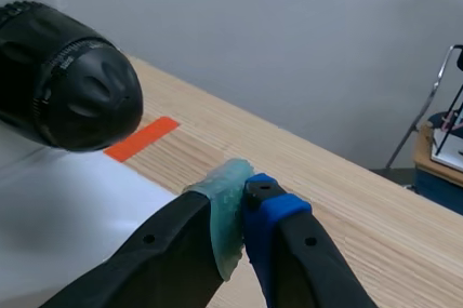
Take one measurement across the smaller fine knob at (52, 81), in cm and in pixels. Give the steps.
Physical span ≈ 5.3 cm
Endpoints: (24, 136), (82, 24)
Span in the image = √((82 − 24)² + (136 − 24)²) = 126 px
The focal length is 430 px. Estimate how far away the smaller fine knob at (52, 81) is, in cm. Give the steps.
Distance from the camera = focal length × physical span ÷ span in the image = 430 × 5.3 ÷ 126 = 18.1 cm
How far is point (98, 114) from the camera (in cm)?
16.6
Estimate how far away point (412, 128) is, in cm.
116.5
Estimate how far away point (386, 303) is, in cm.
29.1
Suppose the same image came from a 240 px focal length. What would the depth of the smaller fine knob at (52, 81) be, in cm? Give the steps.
Distance from the camera = focal length × physical span ÷ span in the image = 240 × 5.3 ÷ 126 = 10.1 cm
